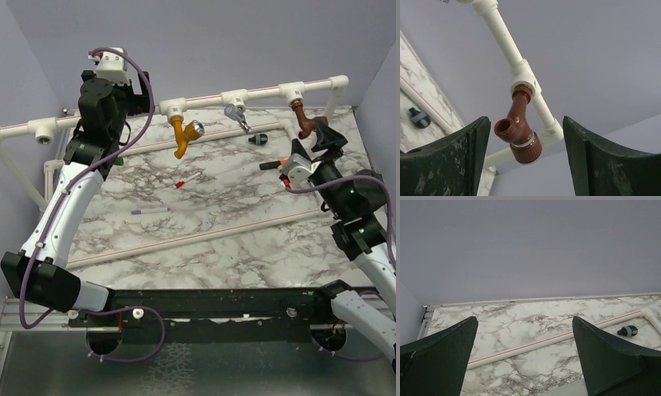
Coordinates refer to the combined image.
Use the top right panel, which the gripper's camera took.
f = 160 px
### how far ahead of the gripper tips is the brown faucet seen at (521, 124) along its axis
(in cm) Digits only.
0.7

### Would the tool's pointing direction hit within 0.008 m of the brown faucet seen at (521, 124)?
Nope

